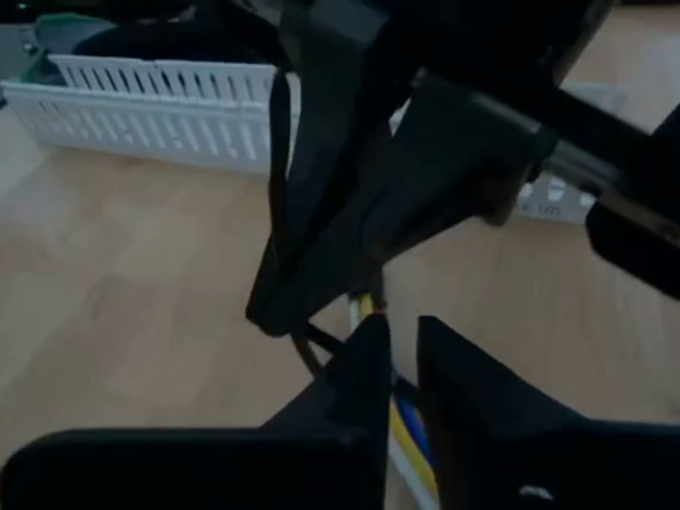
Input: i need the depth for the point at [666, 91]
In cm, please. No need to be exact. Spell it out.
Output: thirty centimetres
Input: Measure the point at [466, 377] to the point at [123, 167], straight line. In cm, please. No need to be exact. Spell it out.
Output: thirty-one centimetres
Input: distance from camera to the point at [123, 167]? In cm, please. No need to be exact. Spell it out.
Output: thirty-two centimetres
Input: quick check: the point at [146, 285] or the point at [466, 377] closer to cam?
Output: the point at [466, 377]
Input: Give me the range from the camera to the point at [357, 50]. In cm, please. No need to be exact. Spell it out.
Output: twelve centimetres
